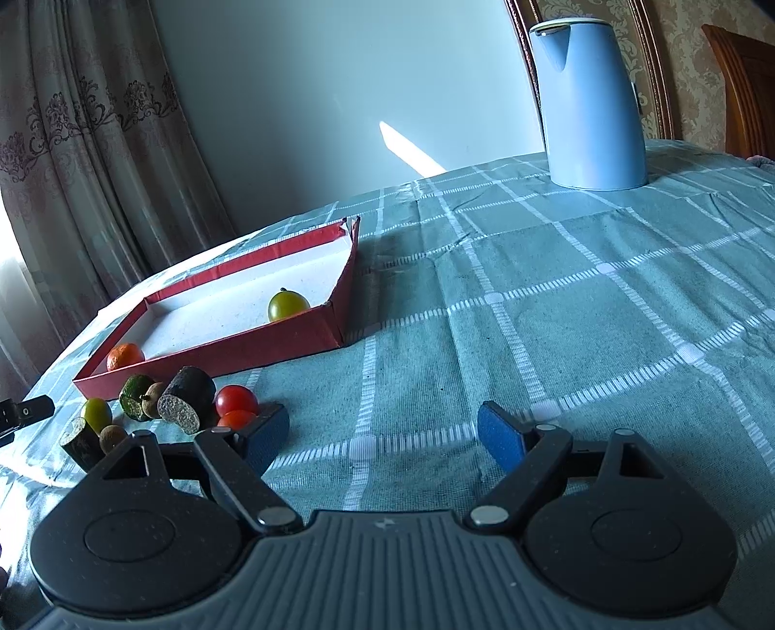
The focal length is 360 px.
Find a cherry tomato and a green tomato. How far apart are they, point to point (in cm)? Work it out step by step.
Cherry tomato: at (235, 397), depth ≈ 20.4 cm
Green tomato: at (289, 303), depth ≈ 27.3 cm
Difference in the image plane ≈ 6.2 cm
Depth difference = 27.3 − 20.4 = 6.9 cm
Distance = √(difference in the image plane² + depth difference²) = √(6.2² + 6.9²) = 9.3 cm
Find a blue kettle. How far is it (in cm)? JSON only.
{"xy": [590, 112], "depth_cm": 32.9}
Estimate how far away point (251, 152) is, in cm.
117.5
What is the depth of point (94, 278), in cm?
82.7
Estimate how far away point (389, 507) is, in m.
0.135
